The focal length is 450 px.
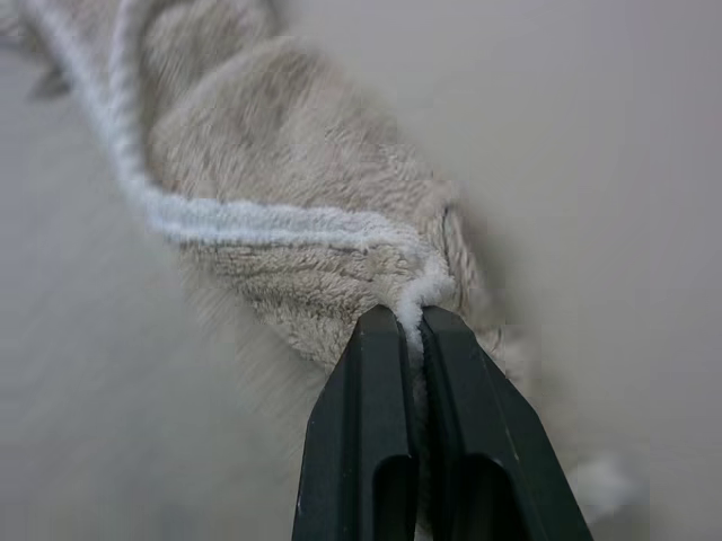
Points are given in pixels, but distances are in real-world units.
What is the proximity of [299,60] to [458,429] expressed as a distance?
0.11 meters

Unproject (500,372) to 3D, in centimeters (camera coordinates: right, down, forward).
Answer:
(2.3, 1.6, 7.2)

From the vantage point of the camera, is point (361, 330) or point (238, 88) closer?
point (361, 330)

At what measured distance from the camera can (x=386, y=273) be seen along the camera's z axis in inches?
3.73

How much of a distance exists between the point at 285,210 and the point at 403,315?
41 millimetres

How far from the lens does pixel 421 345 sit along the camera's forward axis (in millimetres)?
81

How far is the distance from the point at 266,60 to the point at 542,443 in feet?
0.37

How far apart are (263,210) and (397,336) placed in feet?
0.16

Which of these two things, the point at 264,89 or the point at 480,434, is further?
the point at 264,89

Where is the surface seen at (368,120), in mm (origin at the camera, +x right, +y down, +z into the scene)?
(3, -42, 123)

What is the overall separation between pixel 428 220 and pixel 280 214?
0.115 feet

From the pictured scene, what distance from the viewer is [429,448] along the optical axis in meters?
0.07

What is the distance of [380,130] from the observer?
12.1 cm

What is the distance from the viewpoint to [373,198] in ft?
0.35

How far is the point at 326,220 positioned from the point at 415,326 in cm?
3.6

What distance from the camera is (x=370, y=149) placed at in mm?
116

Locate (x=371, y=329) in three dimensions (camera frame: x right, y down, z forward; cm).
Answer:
(0.3, 1.0, 7.9)

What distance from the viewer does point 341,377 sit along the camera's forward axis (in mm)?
73

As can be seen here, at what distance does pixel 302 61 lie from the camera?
0.407ft

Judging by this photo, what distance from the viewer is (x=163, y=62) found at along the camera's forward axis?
124mm
